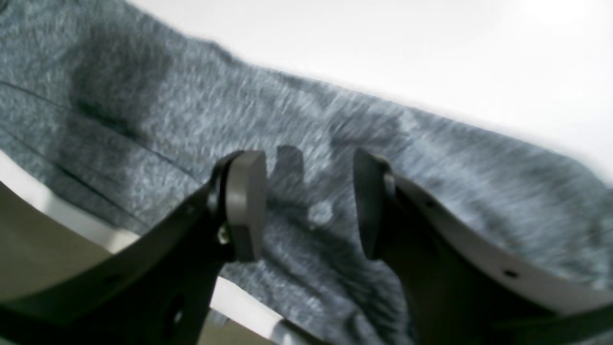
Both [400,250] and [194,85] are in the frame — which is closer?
[400,250]

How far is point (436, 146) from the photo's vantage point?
19.7 centimetres

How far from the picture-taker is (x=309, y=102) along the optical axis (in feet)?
0.644

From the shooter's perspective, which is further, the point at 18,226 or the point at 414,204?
the point at 18,226

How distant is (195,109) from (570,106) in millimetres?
278

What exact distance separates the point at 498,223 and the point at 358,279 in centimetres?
11.3

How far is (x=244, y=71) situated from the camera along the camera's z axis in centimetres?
19.7

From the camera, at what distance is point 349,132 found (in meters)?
0.195

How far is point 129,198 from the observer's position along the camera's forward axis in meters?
0.192

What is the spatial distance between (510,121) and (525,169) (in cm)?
3.8

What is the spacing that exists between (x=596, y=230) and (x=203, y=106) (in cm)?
31.2

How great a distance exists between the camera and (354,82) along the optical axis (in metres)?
0.195

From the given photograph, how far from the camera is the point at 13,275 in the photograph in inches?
7.84

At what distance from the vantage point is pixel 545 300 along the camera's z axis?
0.146 ft

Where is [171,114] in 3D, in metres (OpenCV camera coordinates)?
(-0.104, -0.044, 0.198)

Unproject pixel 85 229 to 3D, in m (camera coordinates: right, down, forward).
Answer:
(-0.173, 0.044, 0.201)

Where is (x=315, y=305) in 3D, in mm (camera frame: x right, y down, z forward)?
(4, 97, 191)

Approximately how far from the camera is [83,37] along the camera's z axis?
19.6cm

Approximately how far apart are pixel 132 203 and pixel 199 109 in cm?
8.4

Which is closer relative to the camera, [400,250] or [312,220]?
[400,250]

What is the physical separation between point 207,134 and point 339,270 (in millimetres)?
139
